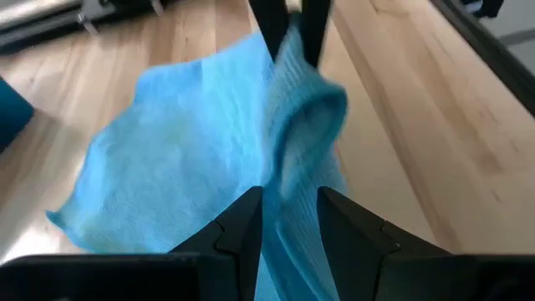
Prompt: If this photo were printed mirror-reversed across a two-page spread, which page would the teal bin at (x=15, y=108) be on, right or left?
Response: right

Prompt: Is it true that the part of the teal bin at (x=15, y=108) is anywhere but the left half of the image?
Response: no

